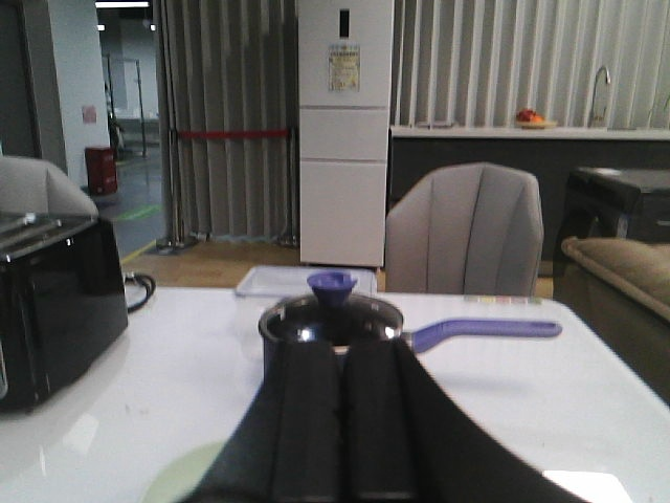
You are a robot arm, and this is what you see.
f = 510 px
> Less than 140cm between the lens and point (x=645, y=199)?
No.
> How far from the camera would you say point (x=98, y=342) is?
Approximately 68.7cm.
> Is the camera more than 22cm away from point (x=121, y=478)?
Yes.
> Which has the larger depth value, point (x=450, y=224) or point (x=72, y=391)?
Point (x=450, y=224).
